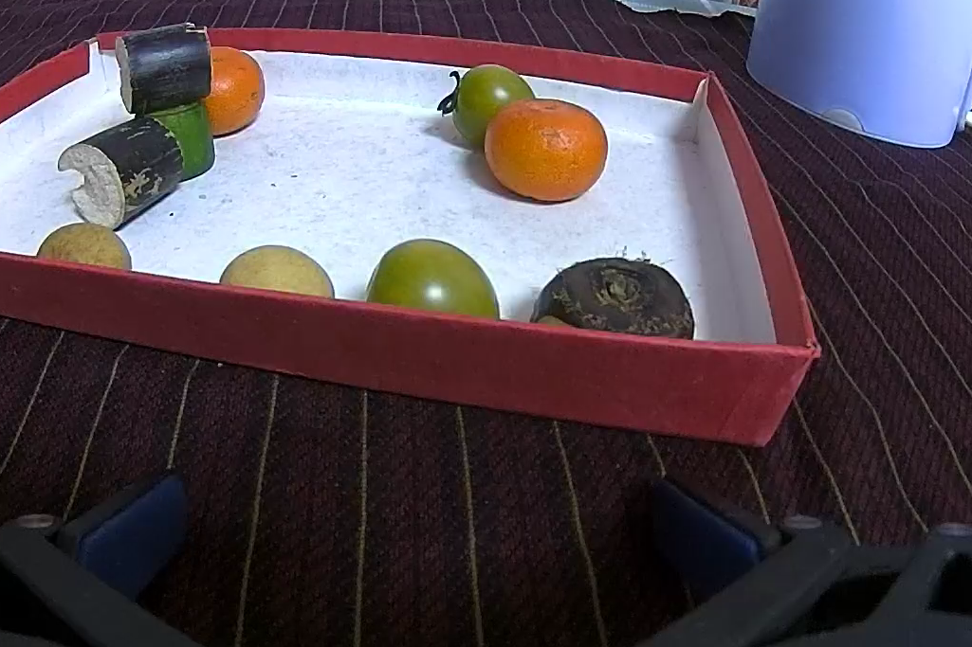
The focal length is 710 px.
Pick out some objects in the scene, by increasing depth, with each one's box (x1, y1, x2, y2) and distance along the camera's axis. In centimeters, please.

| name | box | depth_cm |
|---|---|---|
| green tomato | [367, 239, 499, 319] | 17.0 |
| black cut vegetable piece | [532, 258, 695, 339] | 17.6 |
| black cut vegetable piece | [57, 117, 184, 229] | 22.8 |
| black cut vegetable piece | [116, 24, 211, 116] | 24.8 |
| green tomato | [440, 64, 535, 149] | 27.0 |

